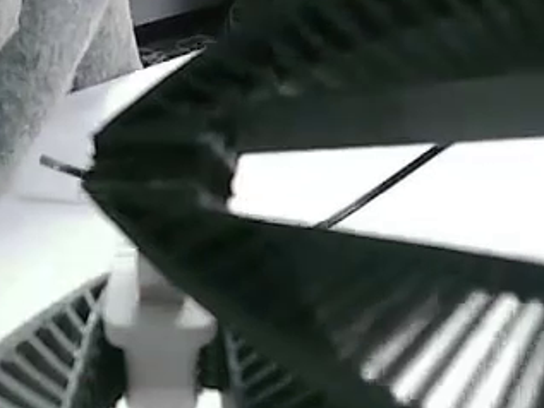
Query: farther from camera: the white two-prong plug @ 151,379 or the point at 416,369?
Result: The white two-prong plug @ 151,379.
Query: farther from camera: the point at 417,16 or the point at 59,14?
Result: The point at 59,14.
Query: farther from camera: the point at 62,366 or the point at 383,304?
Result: The point at 62,366.
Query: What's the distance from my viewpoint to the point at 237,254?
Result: Approx. 0.084m.
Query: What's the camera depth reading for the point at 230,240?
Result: Approx. 0.085m.
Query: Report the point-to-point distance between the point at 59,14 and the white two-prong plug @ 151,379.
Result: Approx. 0.312m.
